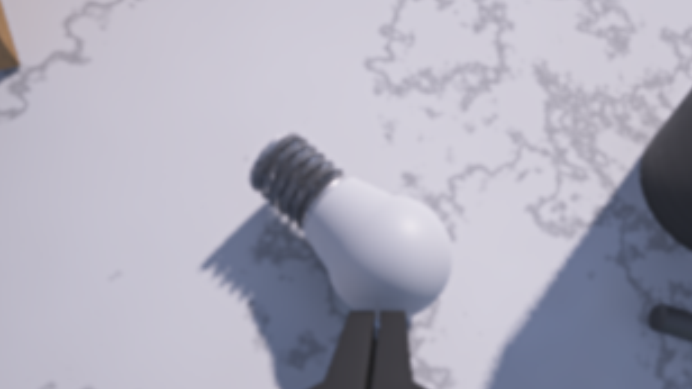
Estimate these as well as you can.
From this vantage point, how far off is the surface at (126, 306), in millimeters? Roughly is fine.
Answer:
124
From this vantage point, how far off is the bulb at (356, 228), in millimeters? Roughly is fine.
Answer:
108
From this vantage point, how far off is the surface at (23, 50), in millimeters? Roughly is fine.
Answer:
152
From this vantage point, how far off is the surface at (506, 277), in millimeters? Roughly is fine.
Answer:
131
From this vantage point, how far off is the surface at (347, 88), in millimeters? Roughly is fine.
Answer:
155
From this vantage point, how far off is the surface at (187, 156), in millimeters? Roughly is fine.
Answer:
142
